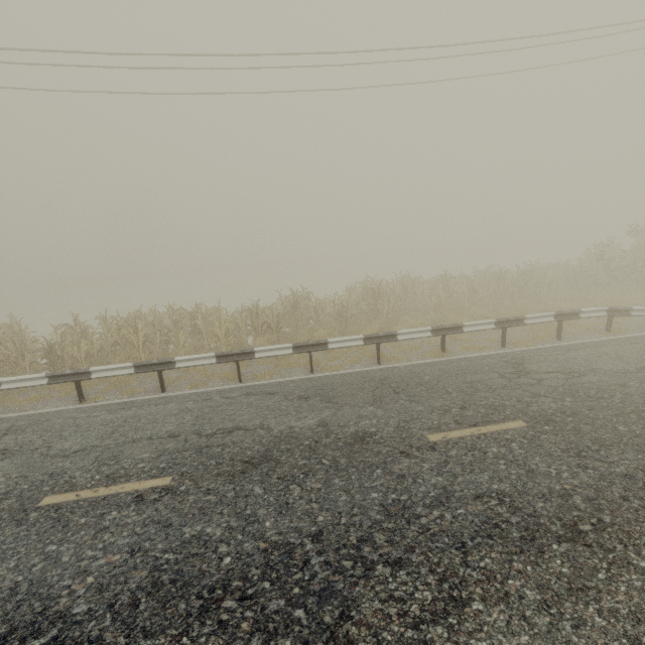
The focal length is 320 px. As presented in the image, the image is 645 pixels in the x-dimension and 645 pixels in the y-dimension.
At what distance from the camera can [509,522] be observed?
3732mm

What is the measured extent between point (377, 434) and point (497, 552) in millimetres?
2401

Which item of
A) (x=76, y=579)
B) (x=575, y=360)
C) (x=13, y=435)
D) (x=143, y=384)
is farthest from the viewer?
(x=143, y=384)

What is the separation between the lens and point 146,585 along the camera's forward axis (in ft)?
10.9

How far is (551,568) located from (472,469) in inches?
56.7

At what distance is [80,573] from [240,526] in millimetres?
1700

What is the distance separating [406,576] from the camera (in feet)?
10.6

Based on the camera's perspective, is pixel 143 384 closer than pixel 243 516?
No

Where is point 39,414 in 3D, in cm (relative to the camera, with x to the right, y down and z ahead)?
(-666, 217, 760)

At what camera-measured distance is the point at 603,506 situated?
3.85 metres

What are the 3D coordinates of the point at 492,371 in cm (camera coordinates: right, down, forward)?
(417, 120, 791)

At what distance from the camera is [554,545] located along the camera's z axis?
3436 millimetres

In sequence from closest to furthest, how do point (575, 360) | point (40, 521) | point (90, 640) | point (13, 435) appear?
point (90, 640), point (40, 521), point (13, 435), point (575, 360)

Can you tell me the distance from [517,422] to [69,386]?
11192 millimetres

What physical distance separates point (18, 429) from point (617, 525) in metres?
10.3

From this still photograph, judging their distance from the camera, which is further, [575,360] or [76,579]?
[575,360]

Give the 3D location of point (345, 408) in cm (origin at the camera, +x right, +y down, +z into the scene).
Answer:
(46, 176, 659)

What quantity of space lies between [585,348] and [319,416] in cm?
797

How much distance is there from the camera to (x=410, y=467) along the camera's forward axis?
4730 mm

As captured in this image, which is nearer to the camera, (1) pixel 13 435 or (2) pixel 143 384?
(1) pixel 13 435

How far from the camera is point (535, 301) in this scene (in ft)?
52.2

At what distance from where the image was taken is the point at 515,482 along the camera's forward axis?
14.1ft
